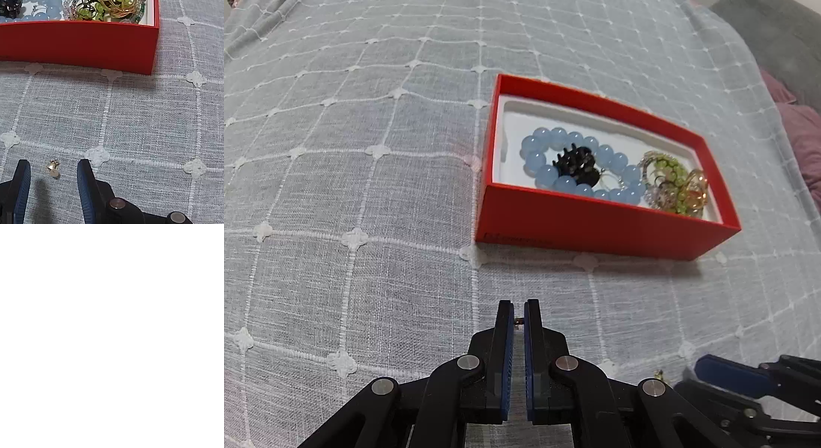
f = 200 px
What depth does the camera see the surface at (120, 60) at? The z-distance from the camera to the surface at (120, 60) is 15.3 cm.
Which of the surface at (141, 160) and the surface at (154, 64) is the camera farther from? Between the surface at (141, 160) and the surface at (154, 64), the object deeper in the scene is the surface at (154, 64).
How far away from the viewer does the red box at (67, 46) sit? Along the camera's viewing axis, the red box at (67, 46) is 14.8 cm out.
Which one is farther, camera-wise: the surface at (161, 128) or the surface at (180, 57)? Comparing the surface at (161, 128) with the surface at (180, 57), the object at greater depth is the surface at (180, 57).
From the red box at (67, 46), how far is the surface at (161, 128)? Straight-line distance, the red box at (67, 46) to the surface at (161, 128): 9.4 cm.
